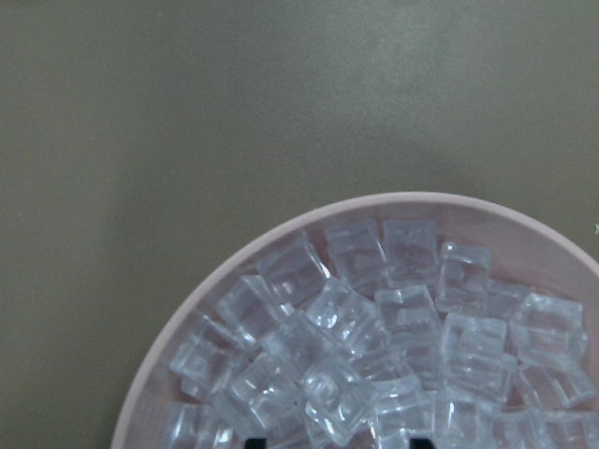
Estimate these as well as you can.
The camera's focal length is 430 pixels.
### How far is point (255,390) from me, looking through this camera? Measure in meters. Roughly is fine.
Point (255,390) sits 0.17 m from the camera.

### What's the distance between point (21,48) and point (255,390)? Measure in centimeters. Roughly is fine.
The actual distance between point (21,48) and point (255,390) is close to 21 cm.

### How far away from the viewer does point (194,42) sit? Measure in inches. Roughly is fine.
Point (194,42) lies at roughly 9 in from the camera.

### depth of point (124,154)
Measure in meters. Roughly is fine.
From where the picture was taken, point (124,154) is about 0.23 m away.

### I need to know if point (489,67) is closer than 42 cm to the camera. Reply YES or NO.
YES

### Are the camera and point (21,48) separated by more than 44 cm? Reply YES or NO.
NO

